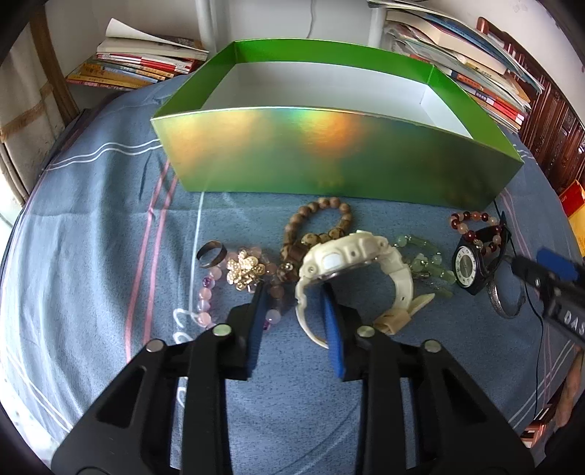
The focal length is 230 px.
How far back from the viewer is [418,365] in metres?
0.061

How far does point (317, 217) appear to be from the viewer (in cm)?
15.5

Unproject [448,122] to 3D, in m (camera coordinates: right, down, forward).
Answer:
(0.190, -0.133, 0.200)

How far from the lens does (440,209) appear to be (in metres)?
0.162

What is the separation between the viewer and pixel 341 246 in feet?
0.328

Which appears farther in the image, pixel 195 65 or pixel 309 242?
pixel 195 65

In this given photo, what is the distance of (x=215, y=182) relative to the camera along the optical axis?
0.154 meters

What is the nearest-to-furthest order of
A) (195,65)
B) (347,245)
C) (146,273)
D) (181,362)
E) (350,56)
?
(181,362) < (347,245) < (146,273) < (350,56) < (195,65)

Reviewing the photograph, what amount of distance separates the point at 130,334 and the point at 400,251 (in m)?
0.192

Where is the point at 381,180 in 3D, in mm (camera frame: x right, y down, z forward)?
(62, -36, 146)

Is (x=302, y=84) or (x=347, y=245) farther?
(x=302, y=84)

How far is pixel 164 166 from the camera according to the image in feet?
0.599

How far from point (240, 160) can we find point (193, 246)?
6.5cm

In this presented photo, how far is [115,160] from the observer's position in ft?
0.619

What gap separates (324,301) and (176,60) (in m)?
0.439

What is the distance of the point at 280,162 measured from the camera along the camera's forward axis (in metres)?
0.133

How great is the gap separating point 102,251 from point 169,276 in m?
0.077

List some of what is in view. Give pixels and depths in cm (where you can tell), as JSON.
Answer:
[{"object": "dark ring", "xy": [211, 251]}, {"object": "blue striped cloth", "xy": [91, 238]}, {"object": "pink bead bracelet", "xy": [208, 292]}, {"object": "open green box", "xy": [329, 156], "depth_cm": 12.8}, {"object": "brown bead bracelet", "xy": [314, 223]}, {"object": "black watch", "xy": [471, 263], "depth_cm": 11.1}]
